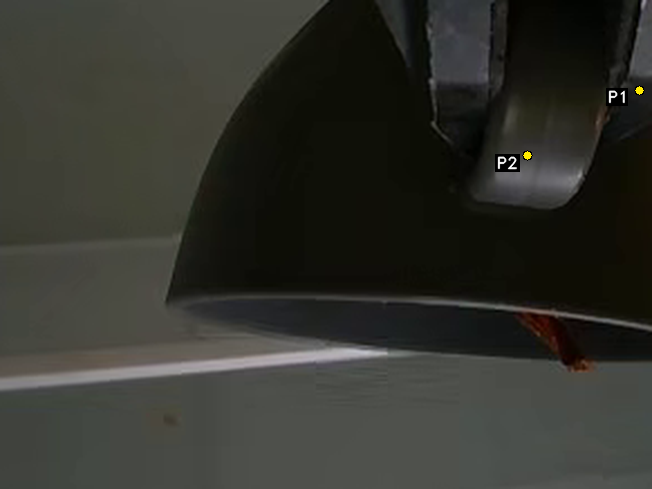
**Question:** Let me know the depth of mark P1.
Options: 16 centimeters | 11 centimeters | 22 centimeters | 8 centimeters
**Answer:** 8 centimeters

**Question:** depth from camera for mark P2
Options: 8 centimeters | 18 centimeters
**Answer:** 8 centimeters

